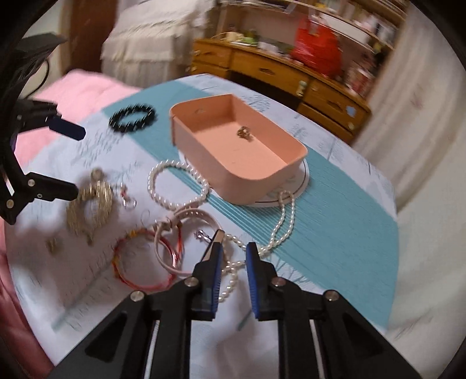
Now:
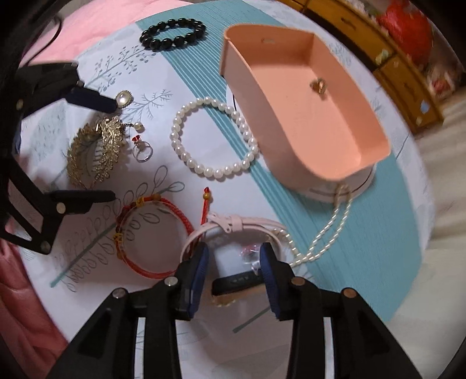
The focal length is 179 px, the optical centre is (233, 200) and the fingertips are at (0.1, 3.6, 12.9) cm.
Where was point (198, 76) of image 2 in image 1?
[158, 148]
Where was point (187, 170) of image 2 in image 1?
[163, 209]
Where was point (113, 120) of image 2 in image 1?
[103, 181]
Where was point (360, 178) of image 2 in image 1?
[297, 183]
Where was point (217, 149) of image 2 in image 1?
[181, 192]
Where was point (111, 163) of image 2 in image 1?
[106, 212]
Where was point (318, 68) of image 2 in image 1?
[241, 120]
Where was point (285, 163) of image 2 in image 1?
[229, 186]
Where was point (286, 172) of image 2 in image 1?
[233, 193]
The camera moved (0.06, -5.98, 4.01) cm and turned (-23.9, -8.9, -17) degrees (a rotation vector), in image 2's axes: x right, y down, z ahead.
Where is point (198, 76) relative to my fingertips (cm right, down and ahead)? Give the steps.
Match in image 1: (158, 148)
Lens distortion: too large to triangulate
Estimated depth ~ 14.8 cm
Right of the camera ~ -3.6 cm
Down from the camera ~ -12.7 cm
From the fingertips = (right, down, depth) - fingertips = (-3.6, -12.7, 14.8) - (0.1, 3.6, 12.9) = (-3.7, -16.3, 1.9) cm
Would the fingertips close on that exact spot? no
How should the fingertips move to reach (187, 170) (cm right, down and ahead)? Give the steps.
Match in image 1: (163, 209)
Lens distortion: small
With the camera's turn undone = (163, 209) rotated by (23.9, 8.9, 17) degrees = (201, 115)
Disparity in y = 115 - 170 = -55 px
Pixels from centre = 115 - 200 = -85 px
Depth = (focal length * move down - pixels from centre * move ahead) / disparity = (179 * (-5.98) - (-85) * 4.01) / (-55) = (-1070.42 - (-340.85)) / (-55) = -729.57 / (-55) = 13.3 cm
Right of the camera ~ -3.6 cm
Down from the camera ~ -2.4 cm
From the fingertips = (right, down, depth) - fingertips = (-3.6, -2.4, 13.3) - (0.1, 3.6, 12.9) = (-3.7, -6.0, 0.4) cm
Would the fingertips close on that exact spot? no
